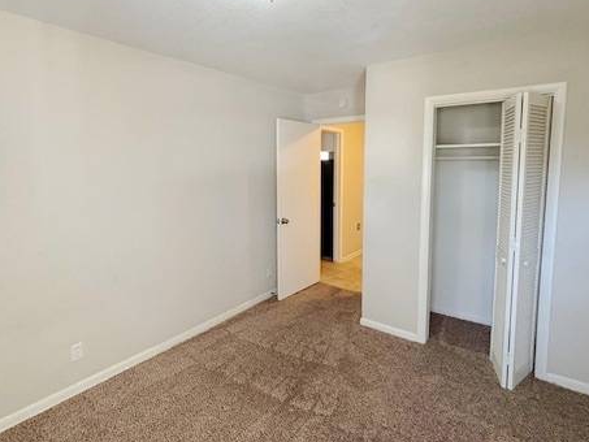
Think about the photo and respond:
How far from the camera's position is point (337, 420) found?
2.25 m

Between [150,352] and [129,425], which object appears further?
[150,352]

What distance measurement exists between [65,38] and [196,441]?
8.67ft

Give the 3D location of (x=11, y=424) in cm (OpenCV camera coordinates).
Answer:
(-174, 124, 218)

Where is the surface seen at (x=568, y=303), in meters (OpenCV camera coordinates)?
(1.91, 0.56, 2.50)

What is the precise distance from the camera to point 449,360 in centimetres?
291

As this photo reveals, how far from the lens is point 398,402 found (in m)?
2.42

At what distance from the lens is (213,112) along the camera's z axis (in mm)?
3213

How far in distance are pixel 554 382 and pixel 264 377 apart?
2093mm

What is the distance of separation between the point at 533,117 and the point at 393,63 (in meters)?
1.19

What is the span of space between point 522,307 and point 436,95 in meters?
1.71

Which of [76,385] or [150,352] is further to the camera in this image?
[150,352]

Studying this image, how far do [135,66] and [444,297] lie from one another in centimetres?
369

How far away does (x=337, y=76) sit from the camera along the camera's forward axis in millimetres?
3386

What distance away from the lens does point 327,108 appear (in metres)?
4.18

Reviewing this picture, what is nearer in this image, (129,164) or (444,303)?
(129,164)

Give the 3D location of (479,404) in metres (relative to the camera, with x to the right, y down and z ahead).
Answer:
(1.21, 1.20, 2.40)

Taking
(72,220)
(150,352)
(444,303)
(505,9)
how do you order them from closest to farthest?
(505,9) → (72,220) → (150,352) → (444,303)

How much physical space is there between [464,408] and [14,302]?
2925 millimetres

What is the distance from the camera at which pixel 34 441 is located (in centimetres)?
207

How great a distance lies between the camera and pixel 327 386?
8.46ft

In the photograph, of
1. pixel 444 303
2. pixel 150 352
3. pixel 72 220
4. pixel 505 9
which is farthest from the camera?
pixel 444 303

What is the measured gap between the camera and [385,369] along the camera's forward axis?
279 cm
